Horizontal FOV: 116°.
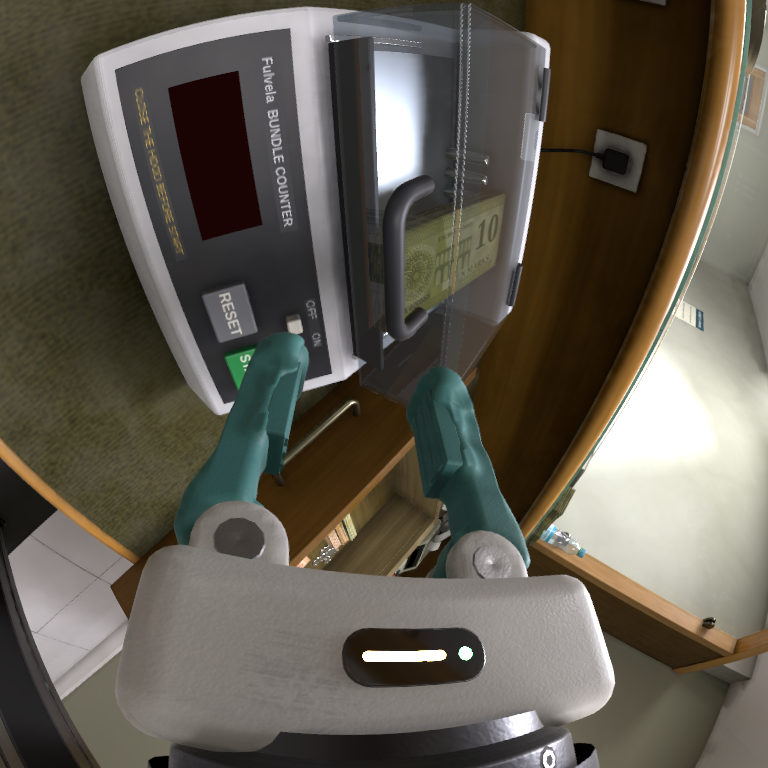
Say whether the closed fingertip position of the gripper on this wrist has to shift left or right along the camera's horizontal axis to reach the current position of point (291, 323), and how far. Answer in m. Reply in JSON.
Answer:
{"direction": "left", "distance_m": 0.049}

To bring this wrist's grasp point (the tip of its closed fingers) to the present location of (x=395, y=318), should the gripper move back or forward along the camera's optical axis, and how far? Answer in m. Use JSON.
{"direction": "forward", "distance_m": 0.043}

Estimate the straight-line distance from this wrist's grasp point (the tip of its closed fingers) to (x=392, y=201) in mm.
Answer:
69

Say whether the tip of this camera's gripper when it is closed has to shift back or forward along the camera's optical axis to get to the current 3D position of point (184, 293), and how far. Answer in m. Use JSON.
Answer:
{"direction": "forward", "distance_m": 0.069}

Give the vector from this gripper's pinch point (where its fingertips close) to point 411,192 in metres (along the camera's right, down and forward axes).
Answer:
(0.018, -0.072, 0.009)

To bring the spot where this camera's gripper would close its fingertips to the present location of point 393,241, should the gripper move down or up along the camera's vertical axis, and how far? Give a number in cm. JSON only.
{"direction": "up", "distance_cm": 5.4}

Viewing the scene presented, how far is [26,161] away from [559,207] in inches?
27.55

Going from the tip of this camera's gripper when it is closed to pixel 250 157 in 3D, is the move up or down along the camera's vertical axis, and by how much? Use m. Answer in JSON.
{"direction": "up", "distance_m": 0.111}

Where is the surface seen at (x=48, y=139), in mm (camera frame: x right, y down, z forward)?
(-189, -138, 120)

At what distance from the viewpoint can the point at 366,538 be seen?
29.84 inches

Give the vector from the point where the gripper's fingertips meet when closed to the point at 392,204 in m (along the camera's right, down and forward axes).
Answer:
(0.011, -0.066, 0.009)

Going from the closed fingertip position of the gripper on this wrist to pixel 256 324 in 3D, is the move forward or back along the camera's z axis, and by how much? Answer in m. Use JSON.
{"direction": "forward", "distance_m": 0.103}

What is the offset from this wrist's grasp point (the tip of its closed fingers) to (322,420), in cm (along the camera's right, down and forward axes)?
(-5.7, 4.0, 27.1)

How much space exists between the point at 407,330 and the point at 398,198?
0.216 ft

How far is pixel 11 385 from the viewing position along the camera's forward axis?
163mm

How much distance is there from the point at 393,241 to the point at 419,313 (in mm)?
56

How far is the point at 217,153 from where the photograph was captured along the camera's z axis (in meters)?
0.148

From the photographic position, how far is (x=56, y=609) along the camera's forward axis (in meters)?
0.910

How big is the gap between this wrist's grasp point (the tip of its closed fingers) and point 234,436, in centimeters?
5.2

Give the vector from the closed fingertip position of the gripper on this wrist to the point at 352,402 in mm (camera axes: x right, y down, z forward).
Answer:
(-27, 22, 290)
